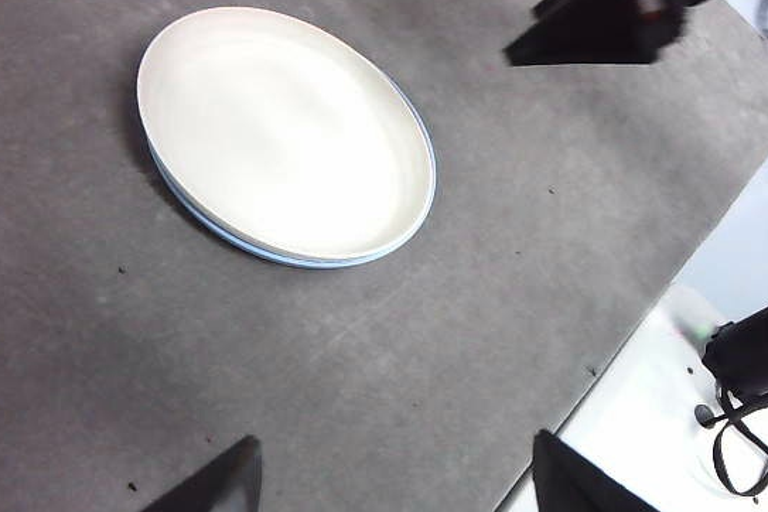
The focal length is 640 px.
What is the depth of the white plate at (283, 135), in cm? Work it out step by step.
Real size: about 20.9 cm
Edge pixels: (150, 45), (416, 229)
Size in the image = sqrt((416 - 150)^2 + (229 - 45)^2) = 323 px
Depth = focal length * real size / size in the image = 640 * 20.9 / 323 = 41.4 cm
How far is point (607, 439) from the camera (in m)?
0.456
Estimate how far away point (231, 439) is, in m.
0.356
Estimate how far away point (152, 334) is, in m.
0.362
